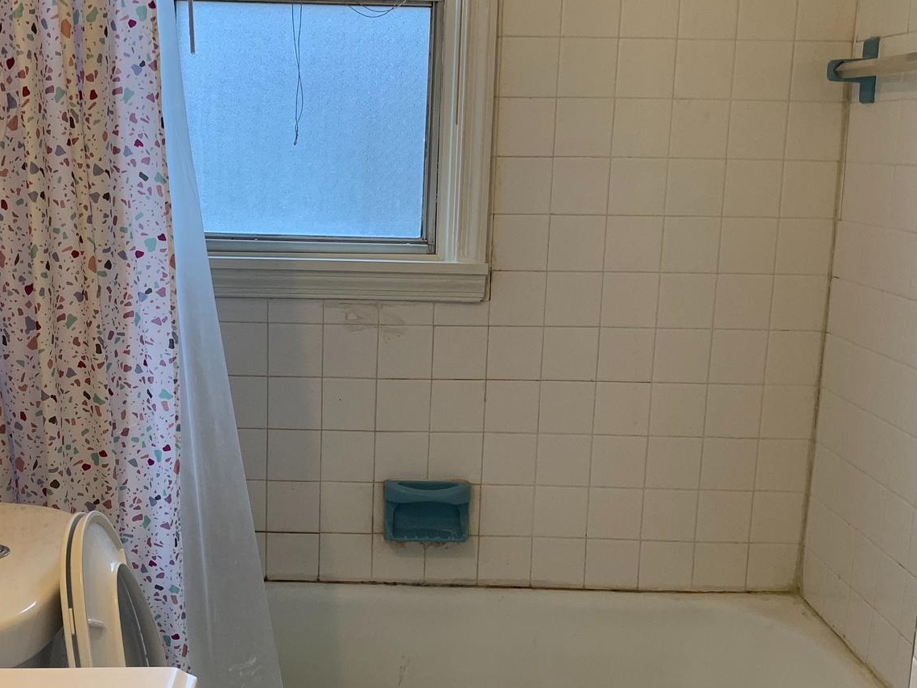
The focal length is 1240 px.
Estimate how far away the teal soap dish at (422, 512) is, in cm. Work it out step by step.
Edges: (383, 511), (469, 511)
Real span ≈ 17.6 cm
Span in the image = 469 − 383 = 86 px
Depth = focal length × real span ÷ span in the image = 1240 × 17.6 ÷ 86 = 253.8 cm
